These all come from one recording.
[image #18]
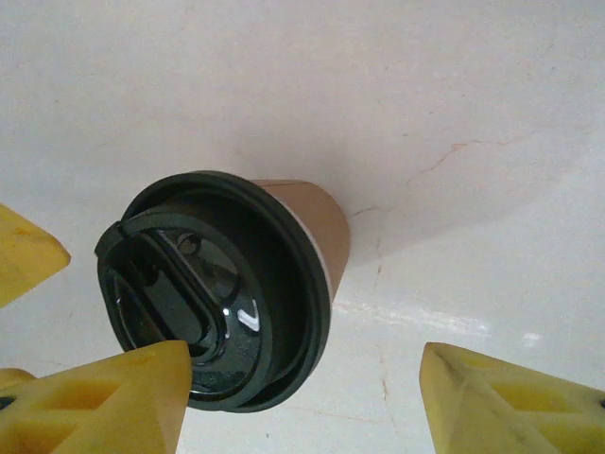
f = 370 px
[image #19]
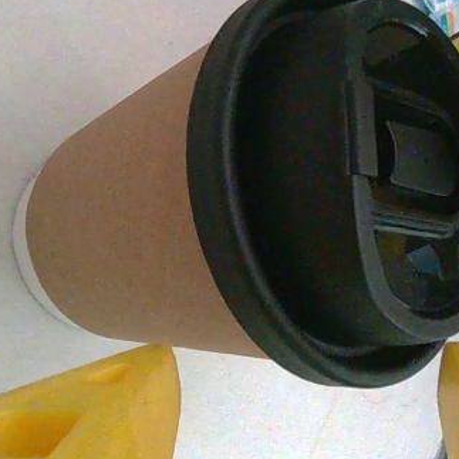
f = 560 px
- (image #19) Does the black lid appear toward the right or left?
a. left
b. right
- b. right
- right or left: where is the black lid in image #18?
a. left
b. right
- a. left
